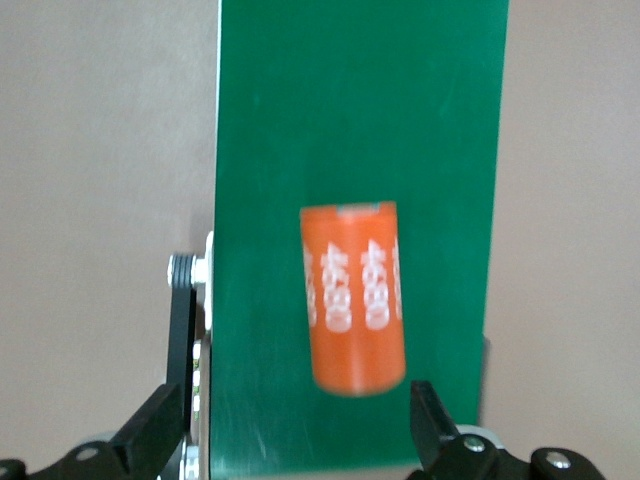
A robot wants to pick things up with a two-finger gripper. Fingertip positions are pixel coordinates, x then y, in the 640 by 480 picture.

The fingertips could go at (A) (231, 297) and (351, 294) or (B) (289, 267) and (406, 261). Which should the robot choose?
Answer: B

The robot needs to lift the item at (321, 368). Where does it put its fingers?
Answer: [[284, 302], [415, 287]]

